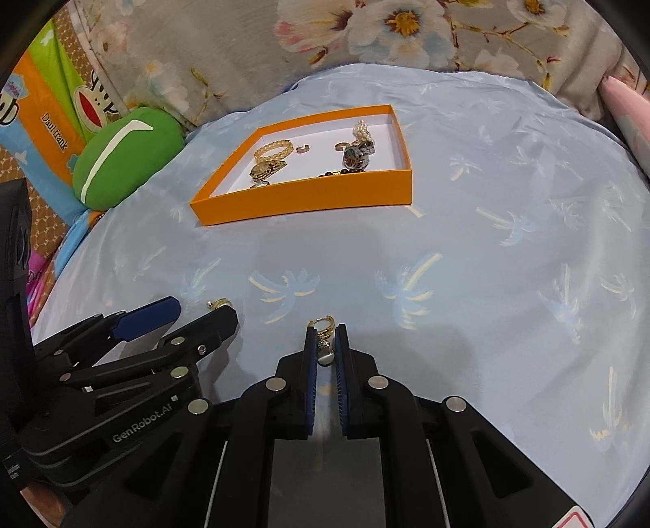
Query: Checking: how far is the orange box at (308, 201) from the green cushion at (125, 161)?
Result: 58.0 cm.
Query: which is deeper the orange box at (308, 201) or the green cushion at (125, 161)
Result: The green cushion.
Query: does the camera sit more than 40 cm from the point at (477, 195)
(Y/N)
Result: N.
